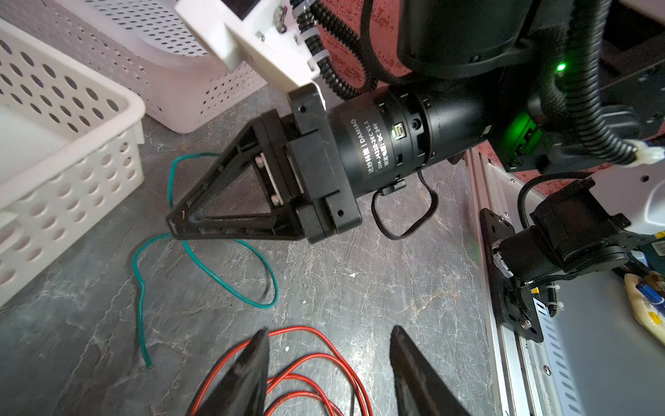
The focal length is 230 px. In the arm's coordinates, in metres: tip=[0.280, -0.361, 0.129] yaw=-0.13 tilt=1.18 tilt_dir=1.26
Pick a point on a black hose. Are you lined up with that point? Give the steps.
Black hose: at (599, 139)
Spot straight below the gripper: (272, 370)
Error right in the picture ≈ 0.092 m
Error up in the picture ≈ 0.063 m
Picture right, in the arm's axes = (cos(yaw), sin(yaw)) = (cos(-0.13), sin(-0.13)) = (0.992, -0.130)
Picture up, in the arm's axes = (-sin(yaw), cos(yaw)) = (0.130, 0.992)
Move = error right × picture right + error up × picture up = 0.092 × (0.992, -0.130) + 0.063 × (0.130, 0.992) = (0.099, 0.051) m
Target = tip + move = (0.280, -0.361) + (0.099, 0.051) = (0.379, -0.310) m
Length of the move = √(0.099² + 0.051²) = 0.111 m
Lined up (within 0.02 m)? 0.111 ≥ 0.02, so no
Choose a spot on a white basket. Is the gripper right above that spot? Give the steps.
White basket: at (70, 116)
Spot straight below the gripper: (272, 370)
Error right in the picture ≈ -0.193 m
Error up in the picture ≈ 0.152 m
Picture right, in the arm's axes = (cos(yaw), sin(yaw)) = (cos(-0.13), sin(-0.13)) = (0.992, -0.130)
Picture up, in the arm's axes = (-sin(yaw), cos(yaw)) = (0.130, 0.992)
Move = error right × picture right + error up × picture up = -0.193 × (0.992, -0.130) + 0.152 × (0.130, 0.992) = (-0.172, 0.176) m
Target = tip + move = (0.280, -0.361) + (-0.172, 0.176) = (0.108, -0.185) m
Length of the move = √((-0.172)² + 0.176²) = 0.246 m
Lined up (within 0.02 m)? 0.246 ≥ 0.02, so no
